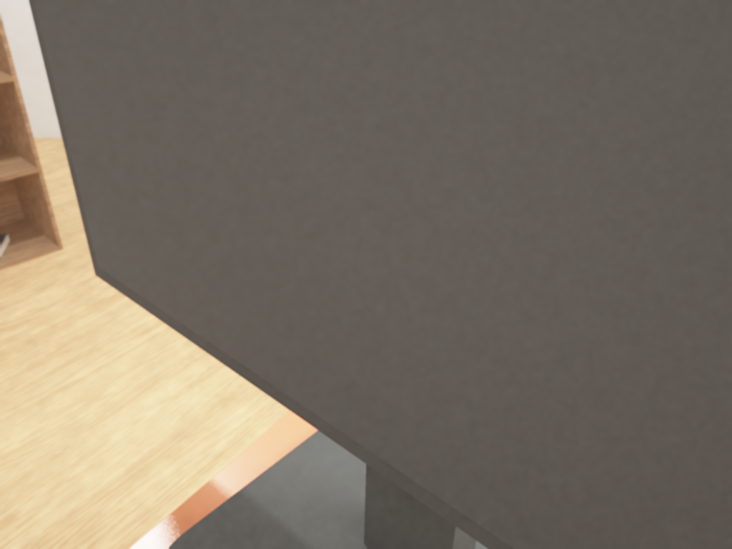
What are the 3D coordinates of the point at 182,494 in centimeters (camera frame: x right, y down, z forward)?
(-35.7, 42.8, 119.8)

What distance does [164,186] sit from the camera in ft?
1.061

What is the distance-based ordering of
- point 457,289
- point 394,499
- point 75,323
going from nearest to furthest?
point 457,289 → point 394,499 → point 75,323

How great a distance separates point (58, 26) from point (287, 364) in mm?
221

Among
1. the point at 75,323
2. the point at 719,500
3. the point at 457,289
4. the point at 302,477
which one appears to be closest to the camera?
the point at 719,500

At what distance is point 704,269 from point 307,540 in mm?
273

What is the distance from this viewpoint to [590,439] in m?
0.200

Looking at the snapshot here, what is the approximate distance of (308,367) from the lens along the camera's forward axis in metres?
0.297

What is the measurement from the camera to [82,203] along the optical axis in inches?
15.96

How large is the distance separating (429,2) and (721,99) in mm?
83

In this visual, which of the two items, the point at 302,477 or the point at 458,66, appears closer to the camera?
the point at 458,66

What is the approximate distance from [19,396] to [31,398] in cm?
3.2

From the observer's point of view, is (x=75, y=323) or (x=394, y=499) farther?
(x=75, y=323)

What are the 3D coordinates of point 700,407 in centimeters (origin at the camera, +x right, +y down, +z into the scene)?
(9.3, 3.7, 17.0)

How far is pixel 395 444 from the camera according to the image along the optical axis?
0.273m

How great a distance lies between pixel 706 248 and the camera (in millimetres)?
153

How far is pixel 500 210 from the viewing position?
0.622 feet

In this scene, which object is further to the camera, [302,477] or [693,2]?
[302,477]

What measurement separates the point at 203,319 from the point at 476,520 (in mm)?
186

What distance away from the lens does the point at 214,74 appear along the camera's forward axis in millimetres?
259

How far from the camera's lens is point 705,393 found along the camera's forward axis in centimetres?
16.8

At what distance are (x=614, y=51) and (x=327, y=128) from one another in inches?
4.19

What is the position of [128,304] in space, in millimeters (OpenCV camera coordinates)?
(-677, 87, 1752)
